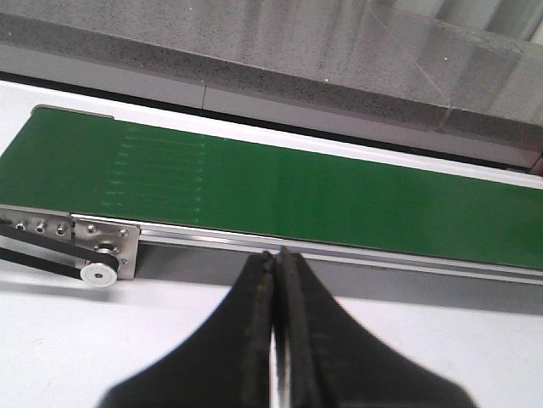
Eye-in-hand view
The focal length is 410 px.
How far off is the spot at (97, 34) from the spot at (12, 42) (m)?
Approx. 0.11 m
quick q: the spot at (113, 120) under 0.27 m from the cam?
Nope
What's the depth to the spot at (97, 34) (m)?
Approx. 0.55 m
depth of the spot at (12, 42)
Measure in m.
Approx. 0.55 m
